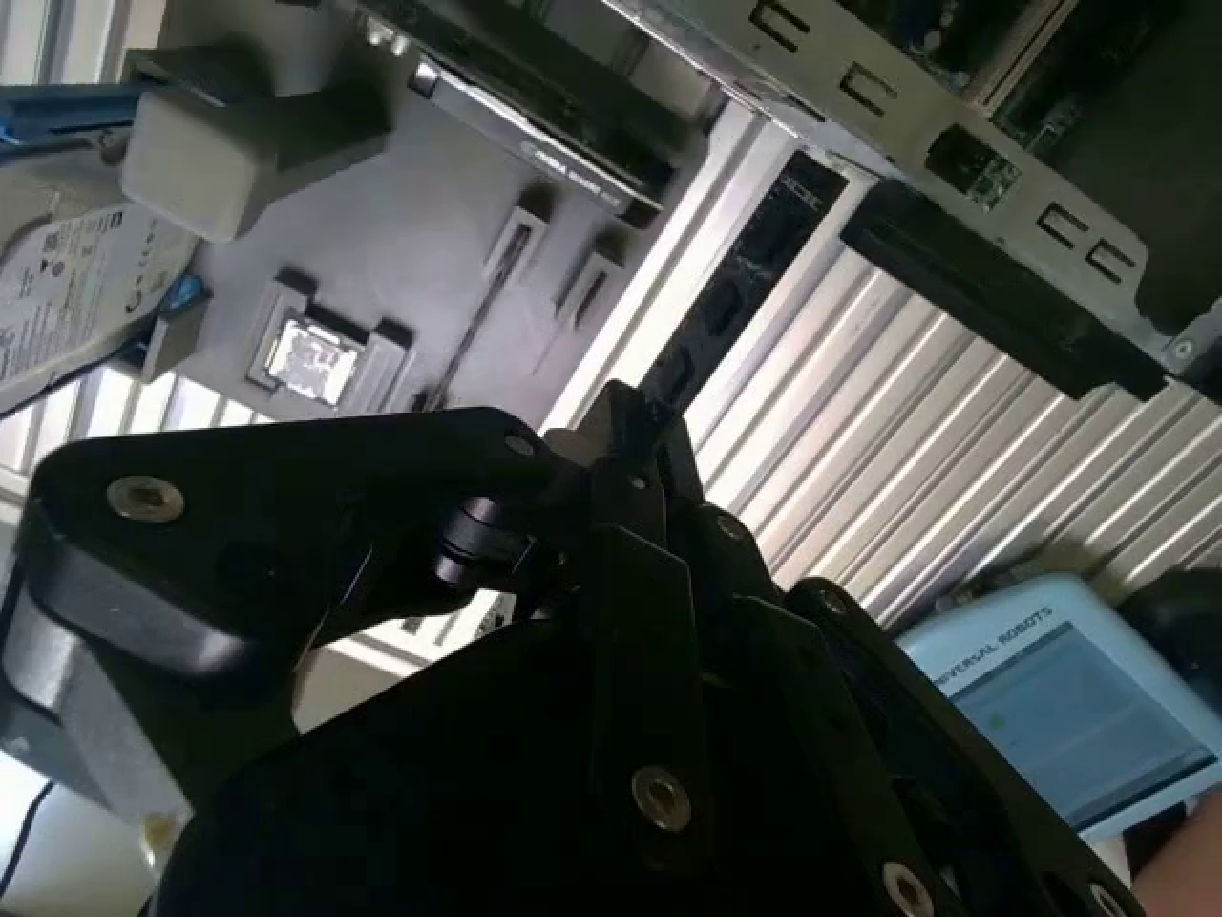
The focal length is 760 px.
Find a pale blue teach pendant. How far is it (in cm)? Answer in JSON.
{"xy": [1068, 698], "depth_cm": 42.6}
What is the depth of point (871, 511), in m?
0.400
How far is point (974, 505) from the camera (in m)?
0.397
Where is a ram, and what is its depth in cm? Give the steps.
Position in the image: (749, 268)
Endpoints: (660, 402), (821, 167)
Span in the image = √((821 - 660)² + (402 - 167)²) = 285 px
Actual span ≈ 5.0 cm
Distance from the camera = focal length · actual span / span in the image = 760 · 5.0 / 285 = 13.3 cm
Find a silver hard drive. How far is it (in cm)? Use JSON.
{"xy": [60, 289], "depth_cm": 23.9}
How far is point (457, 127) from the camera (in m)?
0.302
